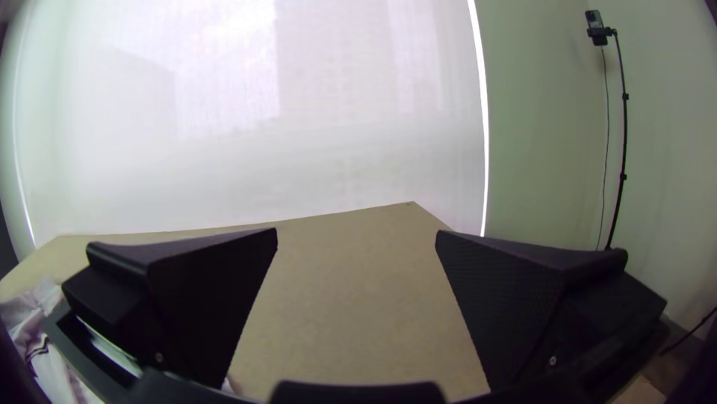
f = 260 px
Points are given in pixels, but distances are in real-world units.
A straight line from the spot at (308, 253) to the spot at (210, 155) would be 13.1 inches long.
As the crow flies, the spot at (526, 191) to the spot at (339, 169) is 23.5 inches.
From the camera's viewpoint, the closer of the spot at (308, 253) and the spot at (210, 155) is the spot at (308, 253).
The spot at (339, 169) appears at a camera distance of 23.5 inches.
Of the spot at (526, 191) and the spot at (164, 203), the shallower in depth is the spot at (164, 203).
